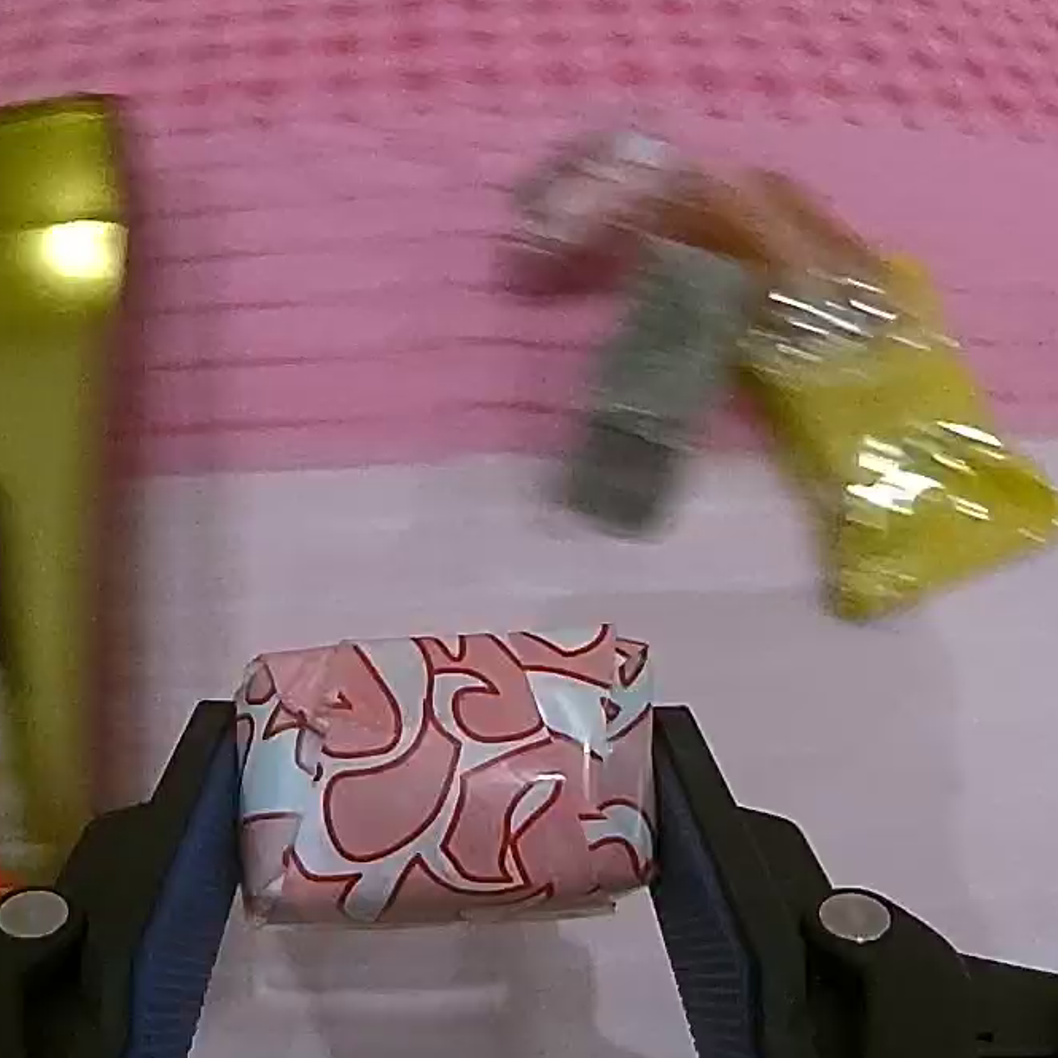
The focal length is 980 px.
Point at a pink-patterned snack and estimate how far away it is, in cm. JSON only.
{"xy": [412, 775], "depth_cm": 10.2}
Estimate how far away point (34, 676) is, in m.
0.20
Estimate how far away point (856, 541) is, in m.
0.21
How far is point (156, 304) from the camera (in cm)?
26.4
